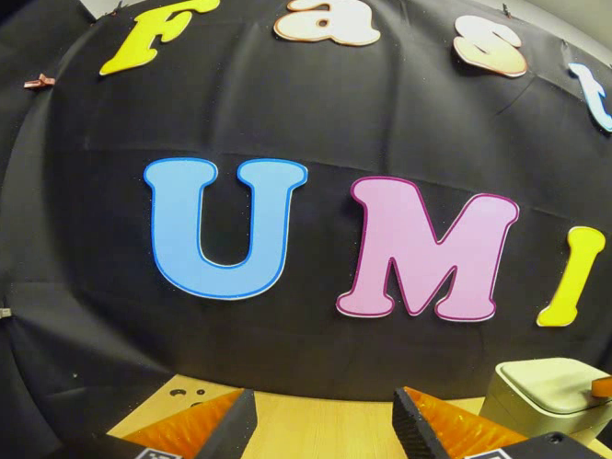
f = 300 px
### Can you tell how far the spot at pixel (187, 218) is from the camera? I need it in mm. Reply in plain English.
The range from the camera to the spot at pixel (187, 218) is 558 mm.

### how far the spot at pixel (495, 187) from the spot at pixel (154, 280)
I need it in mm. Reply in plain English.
In the real scene, the spot at pixel (495, 187) and the spot at pixel (154, 280) are separated by 758 mm, point to point.

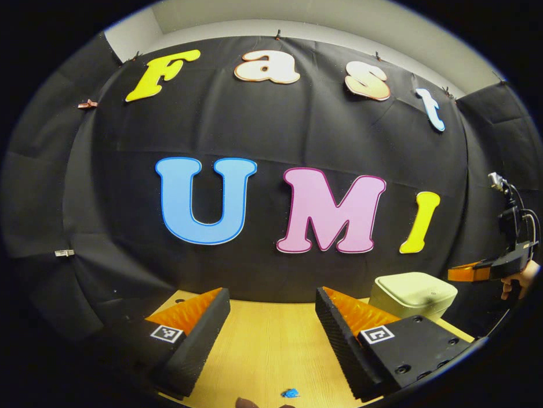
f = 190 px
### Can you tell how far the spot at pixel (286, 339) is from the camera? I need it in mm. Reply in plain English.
The range from the camera to the spot at pixel (286, 339) is 446 mm.

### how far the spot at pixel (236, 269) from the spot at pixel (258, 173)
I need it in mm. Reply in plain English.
In the real scene, the spot at pixel (236, 269) and the spot at pixel (258, 173) are separated by 374 mm, point to point.

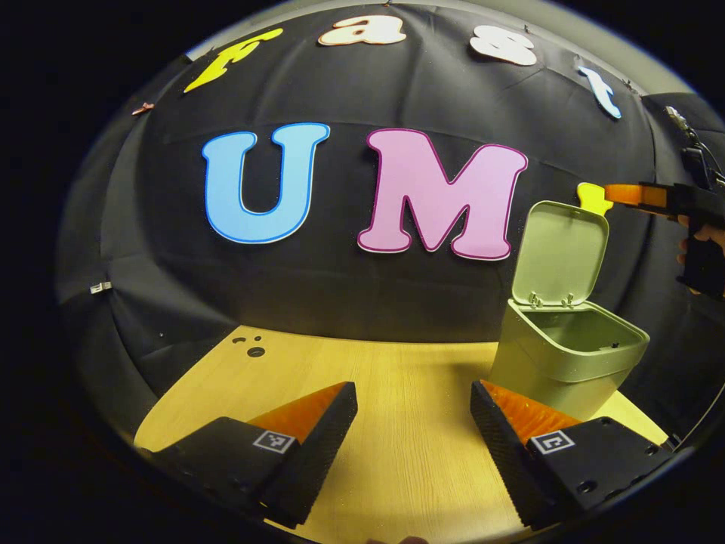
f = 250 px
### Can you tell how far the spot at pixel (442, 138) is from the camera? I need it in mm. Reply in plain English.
The range from the camera to the spot at pixel (442, 138) is 417 mm.

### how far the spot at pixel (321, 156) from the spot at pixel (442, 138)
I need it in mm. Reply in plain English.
In the real scene, the spot at pixel (321, 156) and the spot at pixel (442, 138) are separated by 257 mm, point to point.

